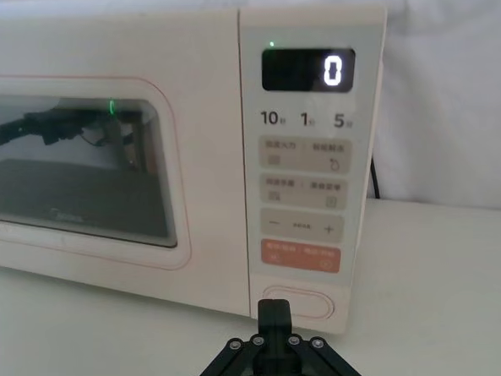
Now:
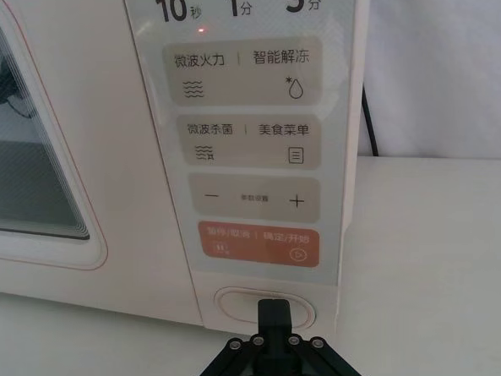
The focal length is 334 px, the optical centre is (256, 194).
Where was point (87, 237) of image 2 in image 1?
[174, 246]
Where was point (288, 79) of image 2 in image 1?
[331, 160]
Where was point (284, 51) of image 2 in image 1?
[330, 145]
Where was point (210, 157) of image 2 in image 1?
[277, 199]
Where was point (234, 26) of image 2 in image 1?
[303, 130]
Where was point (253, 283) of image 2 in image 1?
[293, 284]
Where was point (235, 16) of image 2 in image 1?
[305, 125]
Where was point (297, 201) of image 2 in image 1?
[329, 229]
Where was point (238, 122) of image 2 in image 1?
[298, 180]
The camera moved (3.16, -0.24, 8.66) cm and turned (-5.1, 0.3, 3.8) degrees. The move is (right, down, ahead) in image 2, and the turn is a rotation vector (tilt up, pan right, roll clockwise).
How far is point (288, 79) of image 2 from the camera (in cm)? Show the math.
Match in image 1: (331, 160)
Lens distortion: small
Corrected for the turn = (331, 160) rotated by (5.1, -0.3, -3.8) degrees = (327, 125)
Parallax in y = 125 - 79 = 46 px
Pixels from centre = 125 - 194 = -69 px
Depth = (focal length × move down - pixels from centre × move ahead) / parallax = (334 × (-0.24) - (-69) × 8.66) / 46 = (-80.16 - (-597.54)) / 46 = 517.38 / 46 = 11.2 cm
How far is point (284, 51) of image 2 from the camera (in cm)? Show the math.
Match in image 1: (330, 145)
Lens distortion: small
Corrected for the turn = (330, 145) rotated by (5.1, -0.3, -3.8) degrees = (325, 109)
Parallax in y = 109 - 51 = 58 px
Pixels from centre = 109 - 194 = -85 px
Depth = (focal length × move down - pixels from centre × move ahead) / parallax = (334 × (-0.24) - (-85) × 8.66) / 58 = (-80.16 - (-736.1)) / 58 = 655.94 / 58 = 11.3 cm
